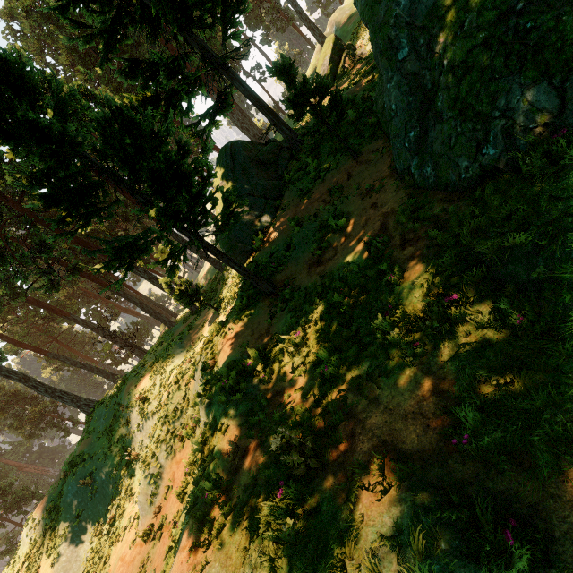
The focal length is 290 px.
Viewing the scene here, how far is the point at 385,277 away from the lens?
5.31 meters

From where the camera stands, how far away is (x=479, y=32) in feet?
14.2

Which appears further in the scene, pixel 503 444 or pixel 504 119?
pixel 504 119

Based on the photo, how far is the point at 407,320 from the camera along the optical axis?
4547 millimetres

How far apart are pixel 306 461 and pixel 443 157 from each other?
19.6ft

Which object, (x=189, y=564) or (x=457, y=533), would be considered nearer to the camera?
(x=457, y=533)

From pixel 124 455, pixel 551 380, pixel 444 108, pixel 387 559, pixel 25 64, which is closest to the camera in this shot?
pixel 387 559

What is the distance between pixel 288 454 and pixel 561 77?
632cm

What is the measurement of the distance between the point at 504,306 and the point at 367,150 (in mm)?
7380

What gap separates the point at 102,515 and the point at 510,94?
2430cm

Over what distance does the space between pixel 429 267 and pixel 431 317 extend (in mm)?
979

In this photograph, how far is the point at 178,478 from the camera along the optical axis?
11086mm

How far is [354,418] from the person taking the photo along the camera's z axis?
13.7ft

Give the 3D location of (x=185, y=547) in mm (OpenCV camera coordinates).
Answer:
(-1799, 4661, 5117)

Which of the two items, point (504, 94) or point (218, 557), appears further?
point (218, 557)

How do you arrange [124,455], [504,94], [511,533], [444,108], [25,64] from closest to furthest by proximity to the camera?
[511,533], [504,94], [444,108], [25,64], [124,455]

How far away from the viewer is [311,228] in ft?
30.3

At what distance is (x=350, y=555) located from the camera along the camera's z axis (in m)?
2.90

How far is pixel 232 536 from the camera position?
452cm

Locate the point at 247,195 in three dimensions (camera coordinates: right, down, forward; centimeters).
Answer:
(-172, -400, 1262)

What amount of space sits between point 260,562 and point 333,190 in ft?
29.4

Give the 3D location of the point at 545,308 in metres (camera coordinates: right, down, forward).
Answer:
(2.79, 0.24, 3.08)

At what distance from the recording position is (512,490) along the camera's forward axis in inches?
101
